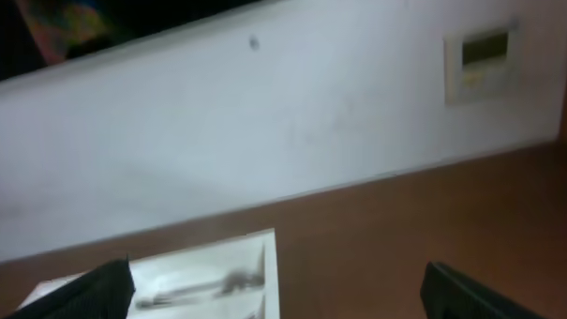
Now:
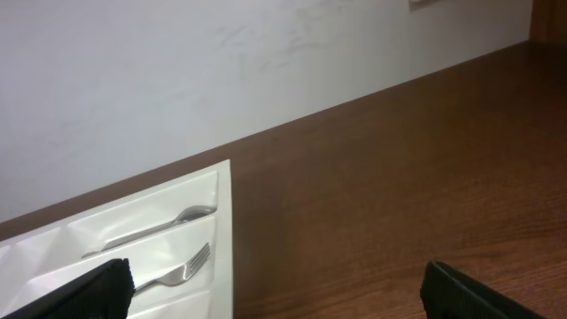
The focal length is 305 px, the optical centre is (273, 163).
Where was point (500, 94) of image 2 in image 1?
[524, 198]
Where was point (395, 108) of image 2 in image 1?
[424, 194]
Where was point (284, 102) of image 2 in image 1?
[321, 173]
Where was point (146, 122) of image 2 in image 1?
[197, 177]
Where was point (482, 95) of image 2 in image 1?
[506, 196]
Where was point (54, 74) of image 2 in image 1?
[127, 130]
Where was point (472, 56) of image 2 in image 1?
[500, 149]
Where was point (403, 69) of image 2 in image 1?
[433, 155]
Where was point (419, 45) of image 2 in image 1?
[450, 136]
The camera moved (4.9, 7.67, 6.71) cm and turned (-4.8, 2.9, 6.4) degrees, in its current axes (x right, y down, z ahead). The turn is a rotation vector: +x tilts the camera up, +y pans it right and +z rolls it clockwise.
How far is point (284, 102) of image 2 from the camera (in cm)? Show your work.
Match in image 1: (321, 173)
Lens distortion: small
Corrected for the turn = (321, 173) rotated by (4.8, -2.9, -6.4) degrees = (305, 143)
Shift in y = 143 − 102 = 41 px
Pixels from centre = 143 − 163 = -20 px
Depth = (focal length × move down − pixels from centre × move ahead) ÷ shift = (305 × 7.67 − (-20) × 6.71) ÷ 41 = (2339.35 − (-134.2)) ÷ 41 = 2473.55 ÷ 41 = 60.3 cm
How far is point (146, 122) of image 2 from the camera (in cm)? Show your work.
Match in image 1: (197, 177)
Lens distortion: small
Corrected for the turn = (197, 177) rotated by (4.8, -2.9, -6.4) degrees = (181, 161)
Shift in y = 161 − 122 = 39 px
Pixels from centre = 161 − 163 = -2 px
Depth = (focal length × move down − pixels from centre × move ahead) ÷ shift = (305 × 7.67 − (-2) × 6.71) ÷ 39 = (2339.35 − (-13.42)) ÷ 39 = 2352.77 ÷ 39 = 60.3 cm
